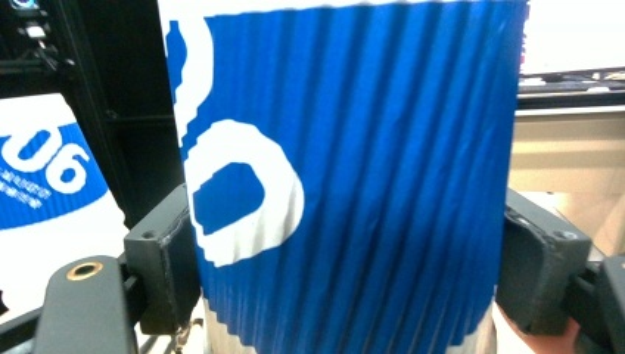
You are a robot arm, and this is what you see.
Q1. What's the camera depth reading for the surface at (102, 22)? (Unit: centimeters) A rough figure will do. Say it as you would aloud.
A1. One hundred fifteen centimetres.

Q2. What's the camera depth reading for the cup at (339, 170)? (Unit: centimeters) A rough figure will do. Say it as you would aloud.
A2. Five centimetres.

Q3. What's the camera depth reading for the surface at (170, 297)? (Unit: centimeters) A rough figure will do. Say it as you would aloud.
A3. Seven centimetres.

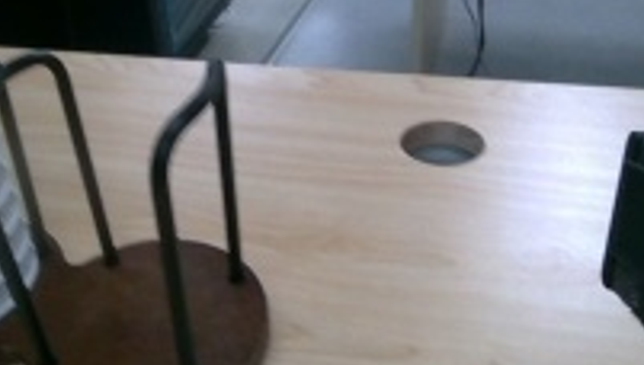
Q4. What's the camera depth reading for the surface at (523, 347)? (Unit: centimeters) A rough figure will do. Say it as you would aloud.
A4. Thirty-one centimetres.

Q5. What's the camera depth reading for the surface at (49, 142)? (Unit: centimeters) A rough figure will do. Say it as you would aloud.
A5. Forty-five centimetres.

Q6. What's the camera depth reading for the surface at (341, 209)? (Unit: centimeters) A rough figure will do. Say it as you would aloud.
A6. Thirty-eight centimetres.

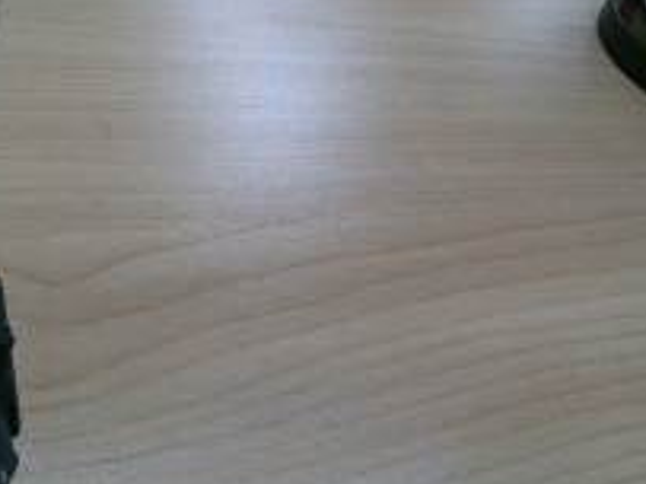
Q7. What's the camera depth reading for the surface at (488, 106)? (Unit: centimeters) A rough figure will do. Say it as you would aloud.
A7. Twenty-two centimetres.

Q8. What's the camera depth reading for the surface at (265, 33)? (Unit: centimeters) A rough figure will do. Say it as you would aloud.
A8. Twenty-two centimetres.

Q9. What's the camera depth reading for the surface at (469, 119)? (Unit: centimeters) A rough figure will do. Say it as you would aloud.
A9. Twenty-one centimetres.

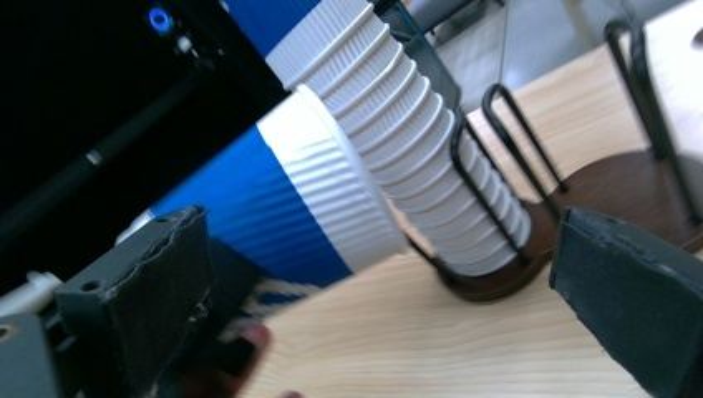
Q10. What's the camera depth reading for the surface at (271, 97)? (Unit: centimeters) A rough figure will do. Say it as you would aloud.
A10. One hundred thirty-nine centimetres.

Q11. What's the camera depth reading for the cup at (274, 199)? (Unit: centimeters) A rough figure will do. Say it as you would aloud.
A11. Twelve centimetres.

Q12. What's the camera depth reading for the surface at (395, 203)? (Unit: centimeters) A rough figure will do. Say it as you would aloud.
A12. Twenty-eight centimetres.

